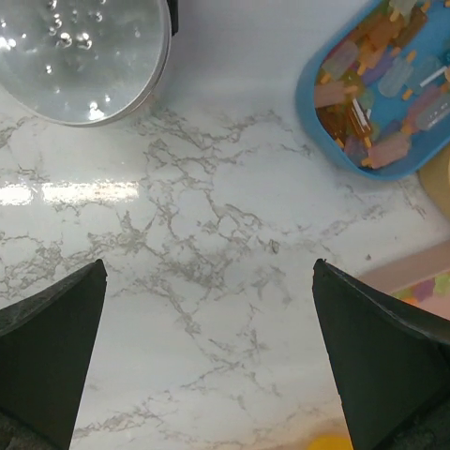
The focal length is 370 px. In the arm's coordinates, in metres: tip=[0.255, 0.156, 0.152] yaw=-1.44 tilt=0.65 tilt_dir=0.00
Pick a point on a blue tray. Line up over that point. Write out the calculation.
Blue tray: at (444, 19)
Going straight down, the gripper lands at: (191, 211)
Gap right in the image ≈ 0.182 m
Gap up in the image ≈ 0.138 m
Image right, in the arm's axes = (cos(yaw), sin(yaw)) = (cos(-1.44), sin(-1.44)) = (0.130, -0.991)
Image up, in the arm's axes = (-sin(yaw), cos(yaw)) = (0.991, 0.130)
Move = gap right * image right + gap up * image up = 0.182 * (0.130, -0.991) + 0.138 * (0.991, 0.130) = (0.160, -0.162) m
Goal = tip + move = (0.255, 0.156) + (0.160, -0.162) = (0.415, -0.006) m
Distance to move = sqrt(0.160^2 + (-0.162)^2) = 0.228 m
Already lined up (within 0.02 m)? 0.228 >= 0.02, so no
